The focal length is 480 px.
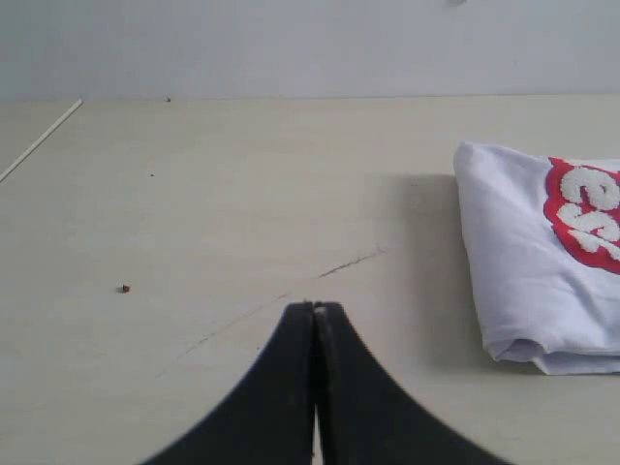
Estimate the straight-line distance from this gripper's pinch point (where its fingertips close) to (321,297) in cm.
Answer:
23.9

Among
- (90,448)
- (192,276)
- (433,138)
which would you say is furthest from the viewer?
(433,138)

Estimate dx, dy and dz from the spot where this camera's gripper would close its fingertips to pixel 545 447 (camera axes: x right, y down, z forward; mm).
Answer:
(127, 96, 141)

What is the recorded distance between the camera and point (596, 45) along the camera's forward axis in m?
0.607

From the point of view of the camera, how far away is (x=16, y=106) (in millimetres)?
670

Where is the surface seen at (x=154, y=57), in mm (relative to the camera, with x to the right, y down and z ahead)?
(-203, -202, 633)

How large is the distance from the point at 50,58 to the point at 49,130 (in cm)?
10.8

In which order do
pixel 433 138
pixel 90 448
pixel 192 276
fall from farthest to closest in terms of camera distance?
pixel 433 138
pixel 192 276
pixel 90 448

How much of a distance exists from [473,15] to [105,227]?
0.486 m

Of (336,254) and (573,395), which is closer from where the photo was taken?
(573,395)

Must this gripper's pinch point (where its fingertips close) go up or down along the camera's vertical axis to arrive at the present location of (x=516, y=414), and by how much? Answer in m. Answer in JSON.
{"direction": "down", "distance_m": 0.085}

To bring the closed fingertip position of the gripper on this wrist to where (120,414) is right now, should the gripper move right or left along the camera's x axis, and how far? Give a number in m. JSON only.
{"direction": "left", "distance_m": 0.113}

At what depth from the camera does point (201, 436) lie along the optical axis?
2.55 inches

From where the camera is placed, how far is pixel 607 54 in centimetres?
61.5

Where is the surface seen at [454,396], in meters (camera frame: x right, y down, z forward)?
(0.088, 0.111, 0.287)

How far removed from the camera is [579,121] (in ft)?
1.900

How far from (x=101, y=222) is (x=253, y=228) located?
0.467 ft

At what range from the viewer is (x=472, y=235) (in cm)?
36.3

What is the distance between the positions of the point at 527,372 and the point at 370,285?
11.8 centimetres

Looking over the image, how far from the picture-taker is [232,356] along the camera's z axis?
316 millimetres

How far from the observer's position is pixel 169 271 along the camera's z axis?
0.385 metres

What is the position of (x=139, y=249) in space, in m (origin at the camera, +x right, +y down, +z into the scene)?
(-0.145, 0.033, 0.410)

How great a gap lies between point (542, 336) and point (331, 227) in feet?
0.642

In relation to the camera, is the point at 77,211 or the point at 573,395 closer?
the point at 573,395

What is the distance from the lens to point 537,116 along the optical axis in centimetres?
59.2
